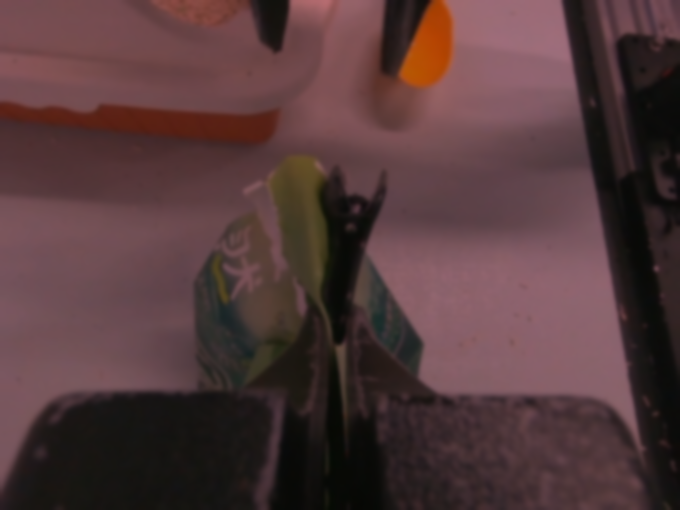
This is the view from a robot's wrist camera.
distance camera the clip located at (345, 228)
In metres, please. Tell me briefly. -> 0.150 metres, roughly.
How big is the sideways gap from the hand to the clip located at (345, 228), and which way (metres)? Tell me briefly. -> It's 0.003 metres right.
